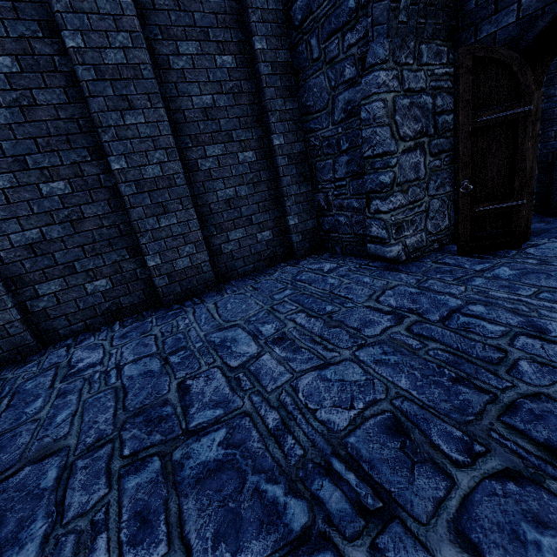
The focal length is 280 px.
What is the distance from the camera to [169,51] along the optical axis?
4.27 m

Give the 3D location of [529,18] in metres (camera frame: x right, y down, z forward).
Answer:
(2.92, -3.02, 3.24)

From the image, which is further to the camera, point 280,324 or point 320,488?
point 280,324

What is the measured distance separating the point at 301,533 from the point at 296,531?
1.1 inches

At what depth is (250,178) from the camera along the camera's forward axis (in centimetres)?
525

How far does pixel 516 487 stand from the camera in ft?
4.40

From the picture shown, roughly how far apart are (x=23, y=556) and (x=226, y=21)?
650 centimetres

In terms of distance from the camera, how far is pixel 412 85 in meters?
3.73

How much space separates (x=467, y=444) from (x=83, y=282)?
5.00 metres

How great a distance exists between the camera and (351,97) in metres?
4.17

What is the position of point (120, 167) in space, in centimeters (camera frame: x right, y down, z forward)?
(-232, -163, 409)

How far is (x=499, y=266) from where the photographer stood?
363cm

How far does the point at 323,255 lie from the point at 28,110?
5.05 m

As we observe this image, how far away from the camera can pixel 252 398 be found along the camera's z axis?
2.28 metres

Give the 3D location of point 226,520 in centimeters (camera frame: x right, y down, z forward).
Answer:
(-27, 127, 146)

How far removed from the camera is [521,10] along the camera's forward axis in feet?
10.7

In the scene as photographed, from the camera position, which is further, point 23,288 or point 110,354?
point 23,288

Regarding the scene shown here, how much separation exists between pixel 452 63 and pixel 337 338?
4335mm

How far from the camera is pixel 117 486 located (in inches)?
70.2

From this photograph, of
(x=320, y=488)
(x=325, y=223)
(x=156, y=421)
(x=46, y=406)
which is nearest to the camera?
(x=320, y=488)

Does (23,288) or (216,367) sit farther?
(23,288)

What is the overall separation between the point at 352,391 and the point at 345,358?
1.36 ft

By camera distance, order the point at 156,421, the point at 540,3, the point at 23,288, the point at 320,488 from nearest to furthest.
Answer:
the point at 320,488 < the point at 156,421 < the point at 540,3 < the point at 23,288
